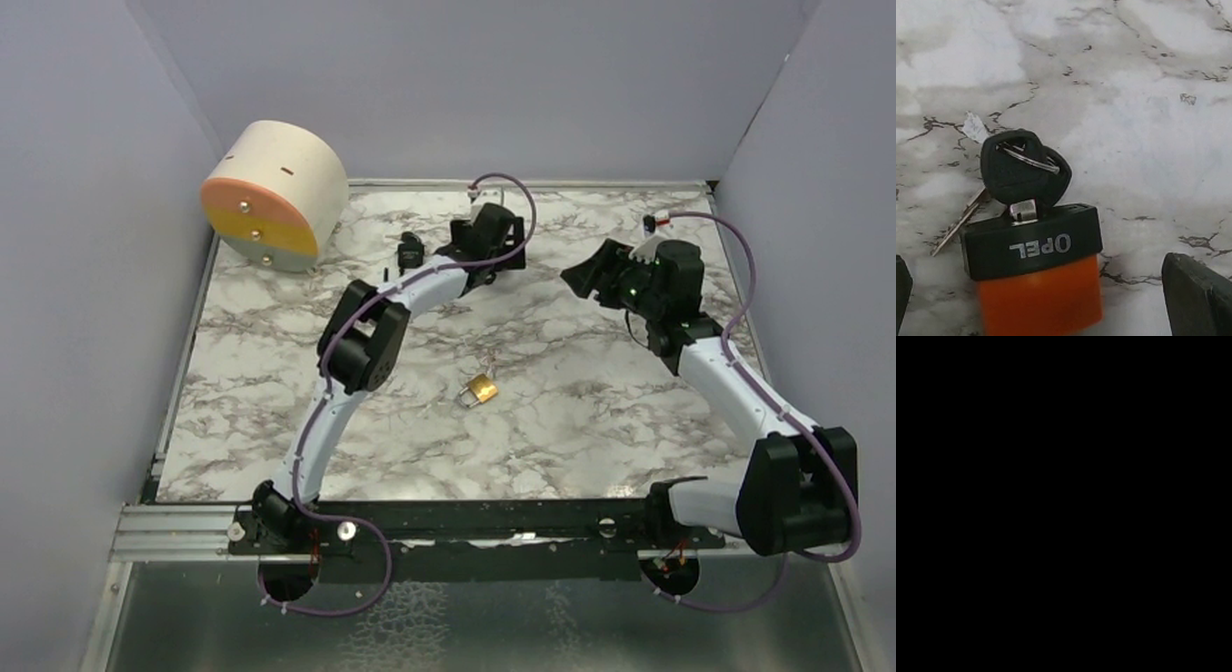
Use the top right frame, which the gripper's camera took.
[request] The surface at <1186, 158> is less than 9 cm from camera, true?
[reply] No.
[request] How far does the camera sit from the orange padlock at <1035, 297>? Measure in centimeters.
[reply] 14
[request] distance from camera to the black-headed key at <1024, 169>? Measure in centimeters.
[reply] 14
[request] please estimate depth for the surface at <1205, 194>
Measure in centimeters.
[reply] 18
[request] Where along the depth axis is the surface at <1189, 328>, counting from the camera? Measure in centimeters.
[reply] 12
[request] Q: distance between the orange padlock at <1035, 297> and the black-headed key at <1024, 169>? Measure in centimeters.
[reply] 4
